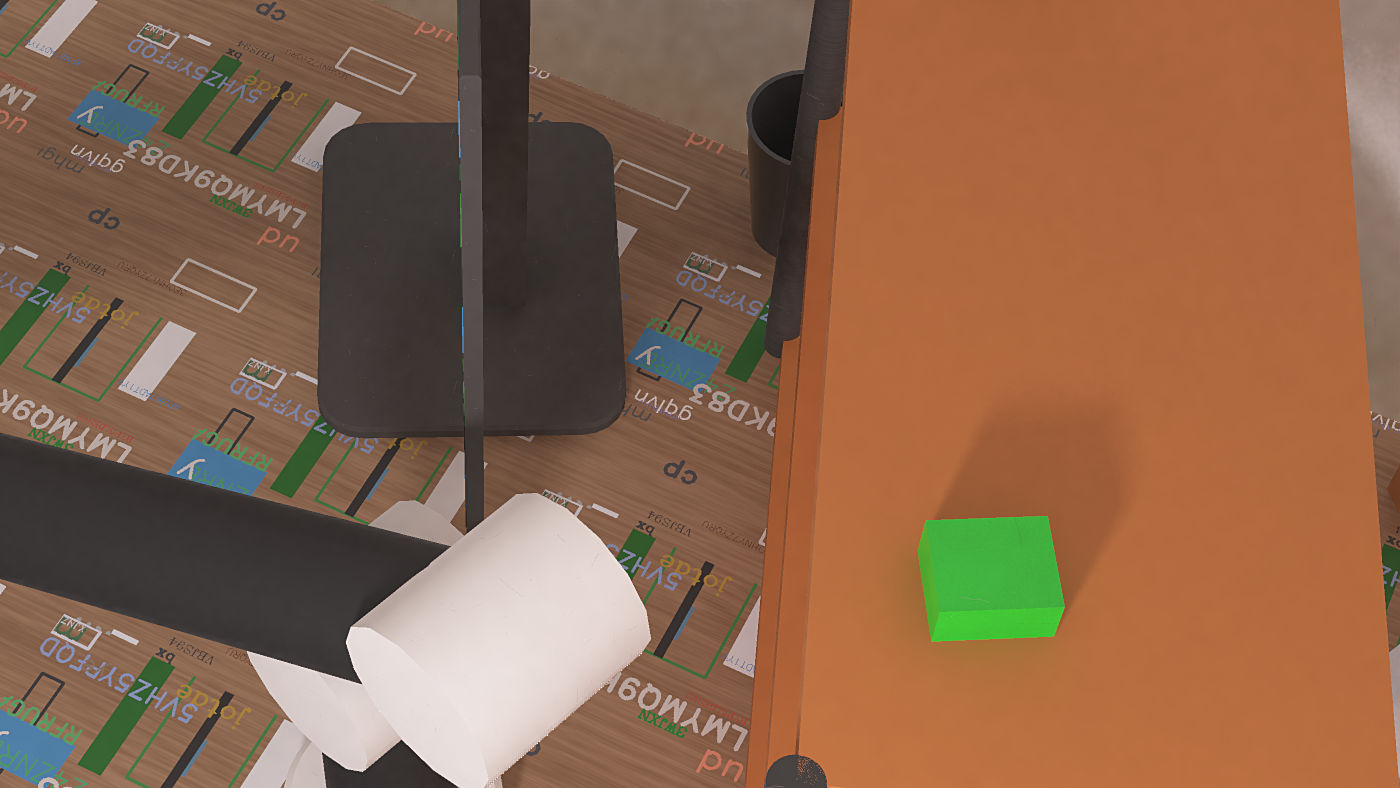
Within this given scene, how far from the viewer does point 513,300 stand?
1.436 m

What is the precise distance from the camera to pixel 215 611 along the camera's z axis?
1.041 m

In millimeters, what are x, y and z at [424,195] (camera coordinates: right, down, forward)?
(-160, -115, 1481)

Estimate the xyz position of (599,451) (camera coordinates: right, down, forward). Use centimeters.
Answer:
(-5.5, 3.2, 140.1)

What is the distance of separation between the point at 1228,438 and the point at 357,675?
35.3 centimetres

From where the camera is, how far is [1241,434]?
95.1cm

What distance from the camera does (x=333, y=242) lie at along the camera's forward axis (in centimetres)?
145.8

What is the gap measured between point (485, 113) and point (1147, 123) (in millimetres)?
397

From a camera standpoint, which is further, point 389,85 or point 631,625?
point 389,85

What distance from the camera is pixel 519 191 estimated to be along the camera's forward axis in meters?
1.356

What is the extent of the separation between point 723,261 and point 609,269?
0.069 meters

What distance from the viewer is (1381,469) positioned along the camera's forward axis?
1429 mm

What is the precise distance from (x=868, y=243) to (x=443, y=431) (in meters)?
0.458

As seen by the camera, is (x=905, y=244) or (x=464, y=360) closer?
(x=905, y=244)

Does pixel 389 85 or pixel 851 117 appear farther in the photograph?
pixel 389 85

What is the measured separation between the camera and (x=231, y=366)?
4.649ft

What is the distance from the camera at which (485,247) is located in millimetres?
1395
